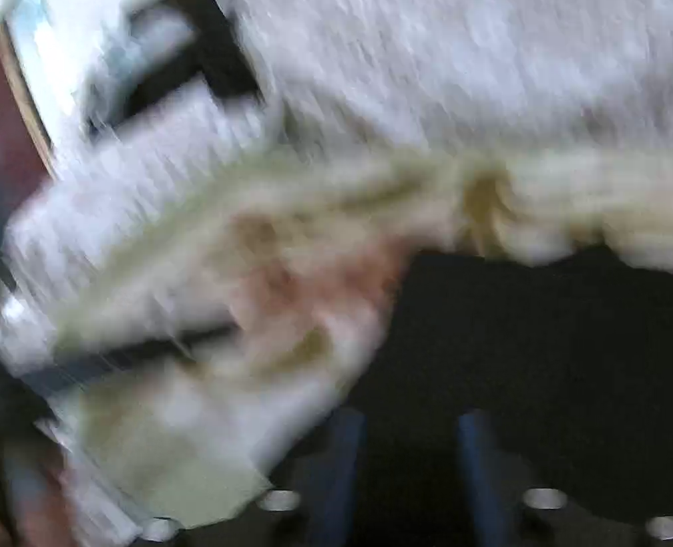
Please report the distance between the lens and the pants @ <577, 372>.
A. 15.6 centimeters B. 8.8 centimeters
A.
Could you estimate how far the spot at <533, 536> is from the camera?
A. 6.1 centimeters B. 4.1 centimeters C. 1.8 centimeters D. 2.7 centimeters
A.
What's the range from the camera to the spot at <272, 456>?
A. 29.5 centimeters B. 19.5 centimeters
B.
Tell me the distance from the camera to the spot at <70, 479>.
A. 11.1 centimeters B. 23.6 centimeters
B.
